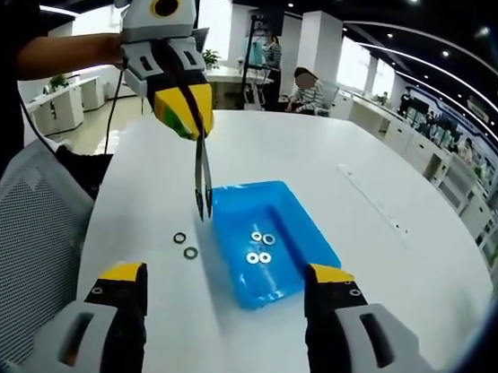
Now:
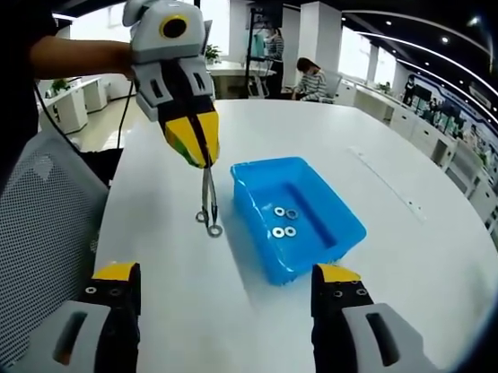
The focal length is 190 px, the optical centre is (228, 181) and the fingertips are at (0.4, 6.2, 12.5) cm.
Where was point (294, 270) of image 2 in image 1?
[264, 298]
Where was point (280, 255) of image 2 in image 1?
[251, 282]
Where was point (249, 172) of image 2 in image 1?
[227, 196]
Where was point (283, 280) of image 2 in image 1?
[253, 307]
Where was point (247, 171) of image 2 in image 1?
[225, 195]
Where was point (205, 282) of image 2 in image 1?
[178, 304]
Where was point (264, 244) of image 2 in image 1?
[236, 270]
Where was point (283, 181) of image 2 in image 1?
[263, 204]
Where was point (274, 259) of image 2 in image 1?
[245, 286]
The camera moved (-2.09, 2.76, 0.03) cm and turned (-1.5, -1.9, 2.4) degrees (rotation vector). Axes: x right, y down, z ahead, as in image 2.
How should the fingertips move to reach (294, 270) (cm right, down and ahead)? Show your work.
Same point in image 1: (264, 298)
Lens distortion: too large to triangulate
Depth: about 14.6 cm
Right of the camera: about 5.8 cm
Down from the camera: about 7.8 cm
From the fingertips = (right, down, depth) - fingertips = (5.8, 7.8, 14.6) - (0.4, 6.2, 12.5) = (5.4, 1.6, 2.1) cm
Between the fingers? no
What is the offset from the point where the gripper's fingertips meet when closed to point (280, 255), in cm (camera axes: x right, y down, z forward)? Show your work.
Same point in image 1: (251, 282)
Lens distortion: too large to triangulate
Depth: about 15.8 cm
Right of the camera: about 4.7 cm
Down from the camera: about 6.7 cm
From the fingertips = (right, down, depth) - fingertips = (4.7, 6.7, 15.8) - (0.4, 6.2, 12.5) = (4.3, 0.5, 3.3) cm
Between the fingers? no
